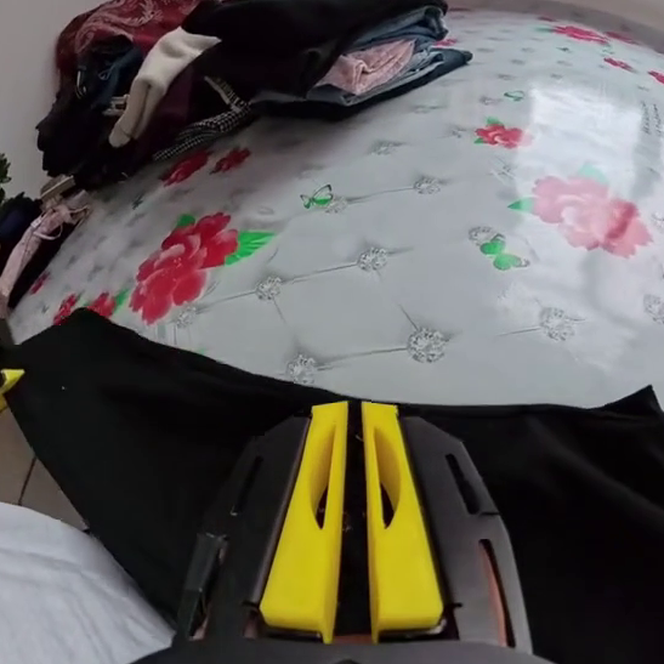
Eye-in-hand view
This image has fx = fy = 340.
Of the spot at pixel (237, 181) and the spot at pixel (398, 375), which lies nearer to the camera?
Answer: The spot at pixel (398, 375)
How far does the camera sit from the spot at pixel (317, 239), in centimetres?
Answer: 41.7 centimetres
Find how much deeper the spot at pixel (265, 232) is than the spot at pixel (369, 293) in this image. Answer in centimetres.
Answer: 11.4 centimetres
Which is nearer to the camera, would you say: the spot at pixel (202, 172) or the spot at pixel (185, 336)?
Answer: The spot at pixel (185, 336)
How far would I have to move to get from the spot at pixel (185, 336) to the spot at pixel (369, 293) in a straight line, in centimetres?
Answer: 23.0 centimetres
